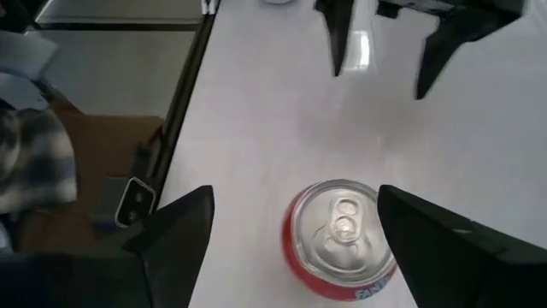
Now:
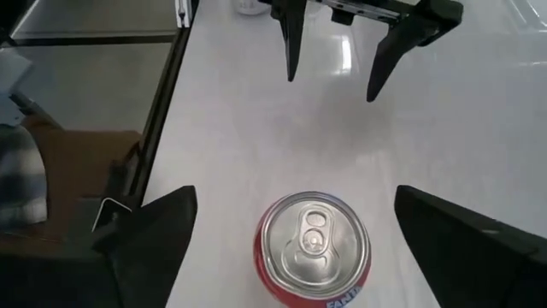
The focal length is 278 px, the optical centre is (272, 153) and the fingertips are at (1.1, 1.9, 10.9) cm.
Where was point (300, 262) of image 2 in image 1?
[331, 249]
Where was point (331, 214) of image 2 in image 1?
[363, 202]
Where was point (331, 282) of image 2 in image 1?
[361, 270]
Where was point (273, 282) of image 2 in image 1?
[302, 268]
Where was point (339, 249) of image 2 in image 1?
[371, 237]
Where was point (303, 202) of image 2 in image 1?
[334, 190]
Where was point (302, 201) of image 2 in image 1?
[333, 189]
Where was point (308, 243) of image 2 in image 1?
[340, 230]
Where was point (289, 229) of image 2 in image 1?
[320, 216]
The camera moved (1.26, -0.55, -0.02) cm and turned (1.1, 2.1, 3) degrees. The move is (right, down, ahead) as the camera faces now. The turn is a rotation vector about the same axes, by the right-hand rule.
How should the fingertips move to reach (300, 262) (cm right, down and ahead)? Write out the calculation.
In image 1: (331, 249)
Lens distortion: small
Without the rotation = (331, 249) rotated by (-1.1, -2.1, -3) degrees = (326, 251)
Parallax in x = 326 − 300 = 26 px
Pixels from centre = 326 − 272 = 54 px
Depth = (focal length × move right − pixels from centre × move ahead) ÷ parallax = (278 × 1.26 − 54 × (-0.02)) ÷ 26 = (350.28 − (-1.08)) ÷ 26 = 351.36 ÷ 26 = 13.5 cm
Right of the camera = (x − centre x) × depth ÷ focal length = (300 − 272) × 13.5 ÷ 278 = 1.4 cm
Down from the camera = (y − centre y) × depth ÷ focal length = (262 − 153) × 13.5 ÷ 278 = 5.3 cm
Offset = (right, down, depth) − fingertips = (1.4, 5.3, 13.5) − (1.1, 1.9, 10.9) = (0.3, 3.4, 2.6) cm
Between the fingers? no
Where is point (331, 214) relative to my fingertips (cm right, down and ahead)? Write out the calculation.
In image 1: (363, 202)
Lens distortion: small
Without the rotation = (363, 202) rotated by (-1.1, -2.1, -3) degrees = (355, 202)
Parallax in x = 355 − 331 = 24 px
Pixels from centre = 355 − 272 = 83 px
Depth = (focal length × move right − pixels from centre × move ahead) ÷ parallax = (278 × 1.26 − 83 × (-0.02)) ÷ 24 = (350.28 − (-1.66)) ÷ 24 = 351.94 ÷ 24 = 14.7 cm
Right of the camera = (x − centre x) × depth ÷ focal length = (331 − 272) × 14.7 ÷ 278 = 3.1 cm
Down from the camera = (y − centre y) × depth ÷ focal length = (214 − 153) × 14.7 ÷ 278 = 3.2 cm
Offset = (right, down, depth) − fingertips = (3.1, 3.2, 14.7) − (1.1, 1.9, 10.9) = (2.0, 1.3, 3.8) cm
Between the fingers? no
